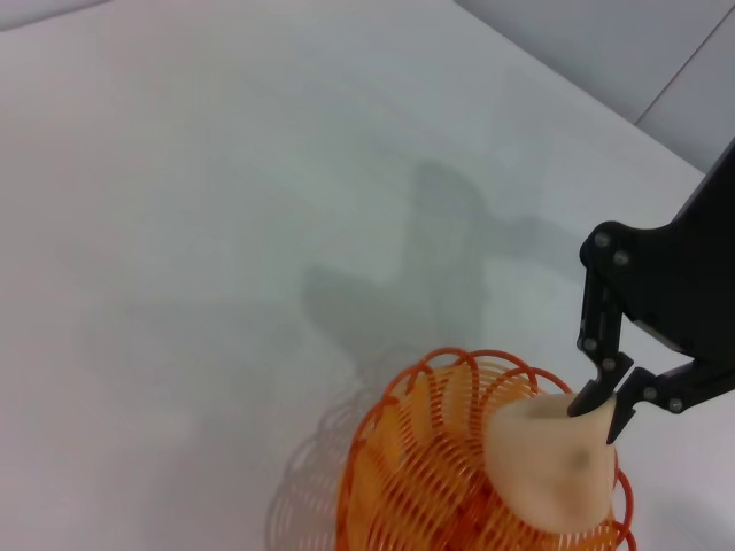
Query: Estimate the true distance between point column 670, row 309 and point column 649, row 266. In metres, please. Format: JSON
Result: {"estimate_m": 0.015}
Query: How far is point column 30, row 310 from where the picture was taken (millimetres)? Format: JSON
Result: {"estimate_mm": 321}
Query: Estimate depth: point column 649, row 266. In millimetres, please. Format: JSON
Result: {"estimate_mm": 224}
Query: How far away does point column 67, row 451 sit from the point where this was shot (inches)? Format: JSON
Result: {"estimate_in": 11.3}
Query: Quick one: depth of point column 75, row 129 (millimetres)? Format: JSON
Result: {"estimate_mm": 409}
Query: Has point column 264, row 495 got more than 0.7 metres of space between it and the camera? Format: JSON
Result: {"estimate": false}
